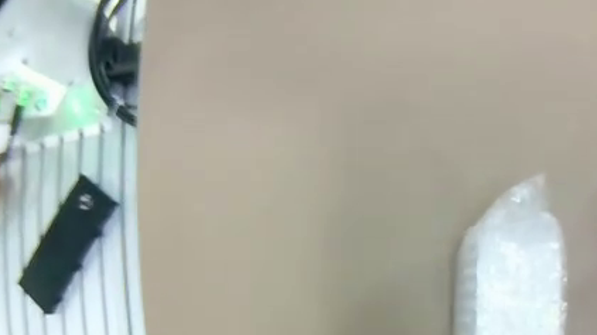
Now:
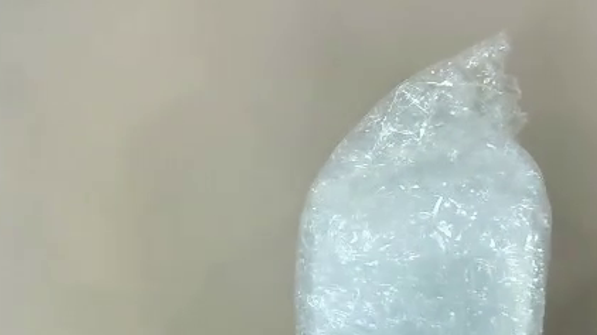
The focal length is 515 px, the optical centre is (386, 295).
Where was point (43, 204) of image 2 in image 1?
[249, 246]
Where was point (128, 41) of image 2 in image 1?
[325, 158]
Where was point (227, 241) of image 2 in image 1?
[381, 276]
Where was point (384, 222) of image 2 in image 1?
[504, 236]
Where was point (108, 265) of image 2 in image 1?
[296, 287]
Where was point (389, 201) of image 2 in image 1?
[505, 229]
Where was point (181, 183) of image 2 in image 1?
[356, 242]
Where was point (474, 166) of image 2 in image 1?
[533, 219]
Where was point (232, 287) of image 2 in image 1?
[381, 303]
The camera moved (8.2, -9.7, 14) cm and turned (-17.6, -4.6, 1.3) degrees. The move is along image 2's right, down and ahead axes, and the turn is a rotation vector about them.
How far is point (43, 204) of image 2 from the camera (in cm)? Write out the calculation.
Same point in image 1: (249, 246)
Lens distortion: too large to triangulate
Depth ≈ 18.9 cm
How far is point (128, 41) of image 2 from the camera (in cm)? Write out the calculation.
Same point in image 1: (325, 158)
Lens distortion: too large to triangulate
Depth ≈ 16.6 cm
